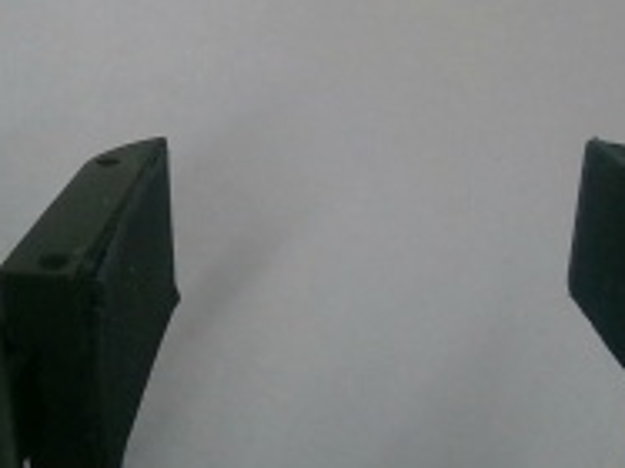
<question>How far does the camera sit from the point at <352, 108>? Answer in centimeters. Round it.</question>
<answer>19 centimeters.</answer>
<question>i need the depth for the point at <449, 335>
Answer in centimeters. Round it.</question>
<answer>17 centimeters.</answer>
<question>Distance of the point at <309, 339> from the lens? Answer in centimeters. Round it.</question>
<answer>16 centimeters.</answer>
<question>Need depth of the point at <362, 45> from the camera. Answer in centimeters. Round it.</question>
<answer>20 centimeters.</answer>
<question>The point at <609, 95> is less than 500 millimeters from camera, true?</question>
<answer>Yes.</answer>
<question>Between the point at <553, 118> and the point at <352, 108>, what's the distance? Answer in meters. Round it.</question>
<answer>0.07 meters.</answer>
